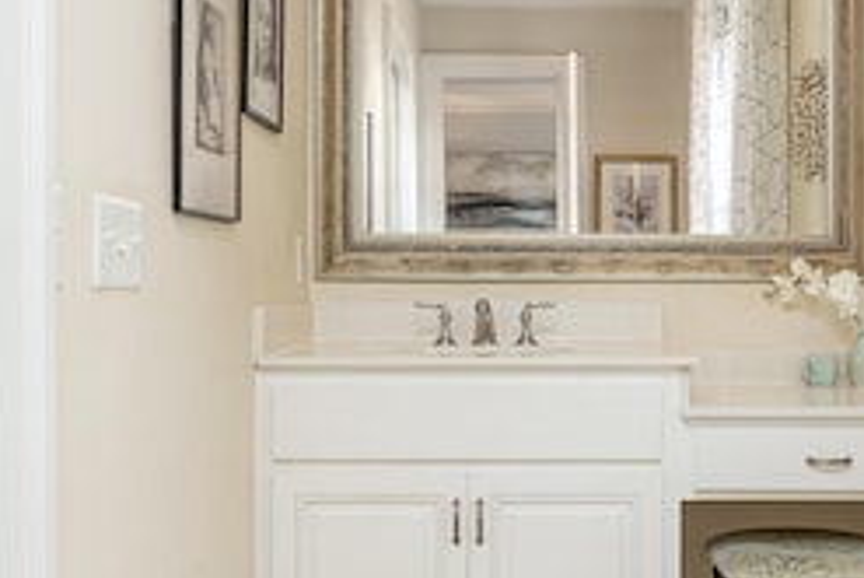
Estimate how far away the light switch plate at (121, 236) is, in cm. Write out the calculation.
Endpoints: (118, 196), (118, 290)
True size ≈ 13.5 cm
Apparent size = 290 − 196 = 94 px
Focal length ≈ 1080 px
Depth = focal length × true size ÷ apparent size = 1080 × 13.5 ÷ 94 = 155.1 cm
